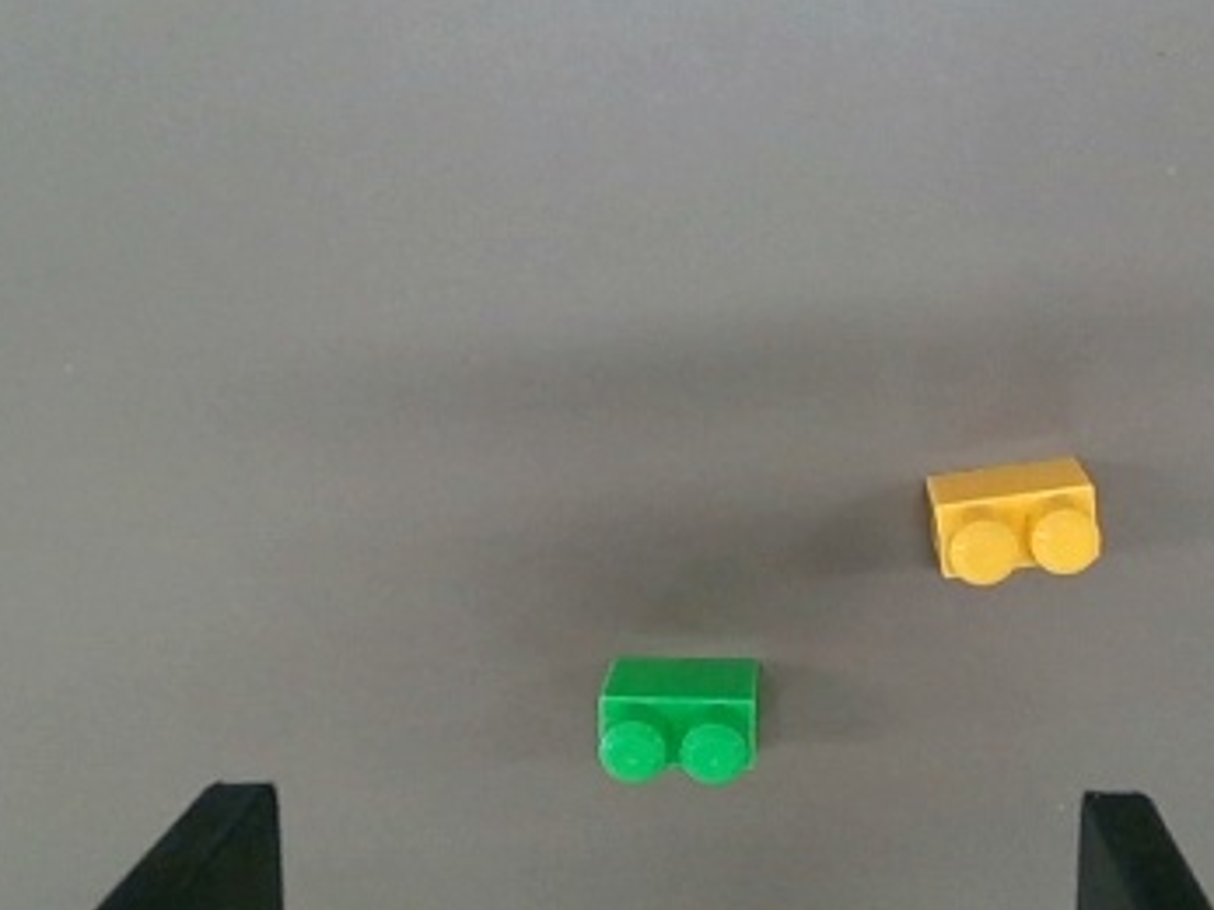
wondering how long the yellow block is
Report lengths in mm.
61
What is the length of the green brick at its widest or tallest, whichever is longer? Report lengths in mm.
63
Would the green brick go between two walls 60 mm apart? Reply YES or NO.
YES
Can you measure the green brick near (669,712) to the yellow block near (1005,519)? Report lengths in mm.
155
